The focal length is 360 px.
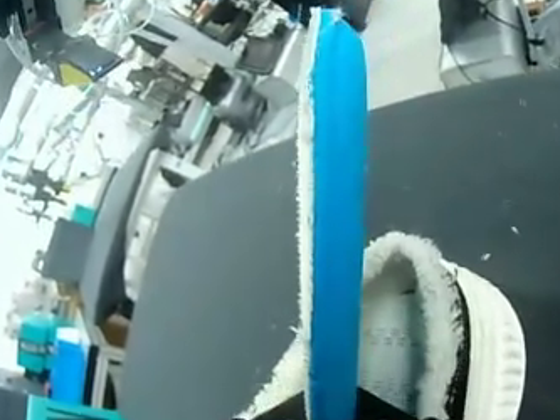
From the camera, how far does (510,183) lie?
13.8 cm

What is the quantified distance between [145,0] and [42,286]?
552.1cm

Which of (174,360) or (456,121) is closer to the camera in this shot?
(456,121)

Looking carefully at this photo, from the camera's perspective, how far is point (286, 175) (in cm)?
29.8

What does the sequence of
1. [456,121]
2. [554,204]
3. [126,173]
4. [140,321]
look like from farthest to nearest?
[126,173] > [140,321] > [456,121] > [554,204]

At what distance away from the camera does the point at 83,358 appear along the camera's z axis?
1.067m

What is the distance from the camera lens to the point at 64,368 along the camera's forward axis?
1029 mm

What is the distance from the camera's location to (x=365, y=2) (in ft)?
6.451

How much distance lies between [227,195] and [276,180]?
0.090 metres

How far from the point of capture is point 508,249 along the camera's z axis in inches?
5.02

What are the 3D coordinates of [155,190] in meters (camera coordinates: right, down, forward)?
(-0.453, -0.081, 1.239)

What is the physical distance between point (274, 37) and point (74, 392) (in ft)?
6.510

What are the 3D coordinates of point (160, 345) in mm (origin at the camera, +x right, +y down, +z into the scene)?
(-150, 157, 393)

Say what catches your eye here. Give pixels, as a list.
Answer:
- insole (335, 219)
- shoe (464, 357)

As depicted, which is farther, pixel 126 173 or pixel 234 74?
pixel 234 74

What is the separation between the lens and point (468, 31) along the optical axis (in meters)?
0.769

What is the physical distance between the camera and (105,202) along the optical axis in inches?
74.49

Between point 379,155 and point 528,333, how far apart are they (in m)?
0.142
